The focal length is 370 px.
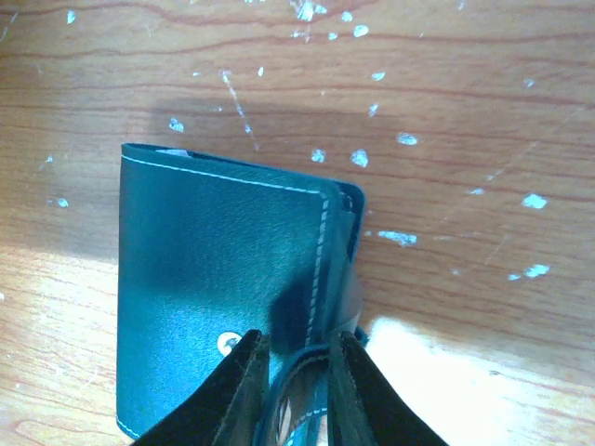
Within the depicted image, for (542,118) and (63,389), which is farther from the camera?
(63,389)

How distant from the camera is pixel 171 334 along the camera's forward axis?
4.47 inches

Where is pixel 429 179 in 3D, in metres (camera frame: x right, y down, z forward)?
(0.036, -0.011, 0.097)

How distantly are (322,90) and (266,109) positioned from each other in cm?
1.8

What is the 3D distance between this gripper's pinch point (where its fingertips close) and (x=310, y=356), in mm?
3

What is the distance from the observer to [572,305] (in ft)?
0.297

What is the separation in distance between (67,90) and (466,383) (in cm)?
17.2

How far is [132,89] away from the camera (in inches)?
5.03

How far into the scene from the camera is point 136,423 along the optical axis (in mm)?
129

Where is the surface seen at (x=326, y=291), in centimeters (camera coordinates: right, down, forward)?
(0.8, 1.8, 9.3)

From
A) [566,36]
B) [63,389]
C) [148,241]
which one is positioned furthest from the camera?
[63,389]

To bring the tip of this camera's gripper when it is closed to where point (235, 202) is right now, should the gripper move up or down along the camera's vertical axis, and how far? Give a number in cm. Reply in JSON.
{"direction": "up", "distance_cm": 3.8}

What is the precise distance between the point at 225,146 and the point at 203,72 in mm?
24

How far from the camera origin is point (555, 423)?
97mm

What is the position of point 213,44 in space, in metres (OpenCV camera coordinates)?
(-0.026, -0.055, 0.113)

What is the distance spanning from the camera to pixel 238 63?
0.111m

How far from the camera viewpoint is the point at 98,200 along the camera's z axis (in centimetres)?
14.4

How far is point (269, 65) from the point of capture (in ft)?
0.354

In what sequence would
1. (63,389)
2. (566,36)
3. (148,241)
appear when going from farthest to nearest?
(63,389)
(148,241)
(566,36)

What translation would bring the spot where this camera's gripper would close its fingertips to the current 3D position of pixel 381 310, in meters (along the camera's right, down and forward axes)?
(0.024, -0.006, 0.013)

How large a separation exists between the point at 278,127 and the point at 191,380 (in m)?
0.084

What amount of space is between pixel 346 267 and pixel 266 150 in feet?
0.143

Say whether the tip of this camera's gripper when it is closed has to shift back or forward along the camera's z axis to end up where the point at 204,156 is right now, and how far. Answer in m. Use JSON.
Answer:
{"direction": "forward", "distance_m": 0.026}

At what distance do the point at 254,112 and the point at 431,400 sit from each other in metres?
0.102

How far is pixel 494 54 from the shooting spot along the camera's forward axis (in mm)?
87

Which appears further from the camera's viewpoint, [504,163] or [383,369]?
[383,369]
